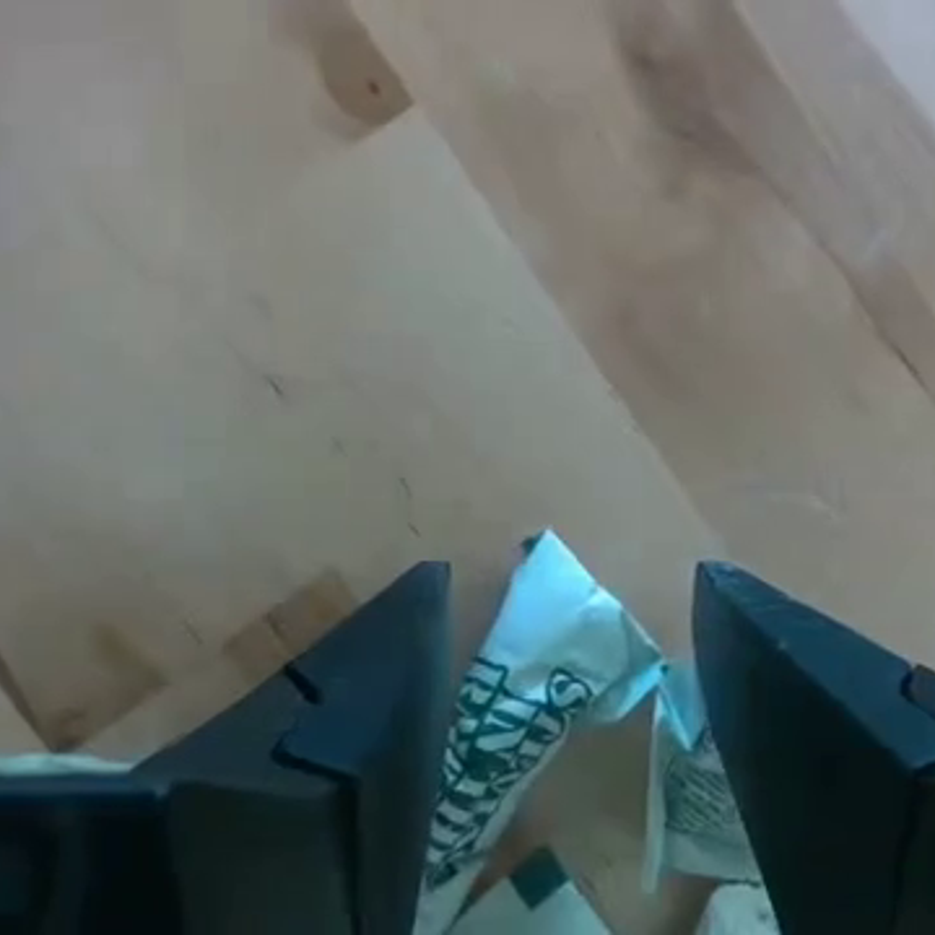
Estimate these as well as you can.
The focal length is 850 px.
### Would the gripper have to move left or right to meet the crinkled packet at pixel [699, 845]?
right

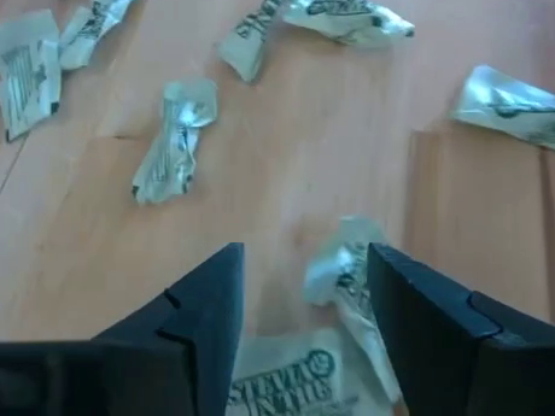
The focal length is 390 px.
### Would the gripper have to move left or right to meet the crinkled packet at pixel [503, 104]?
right

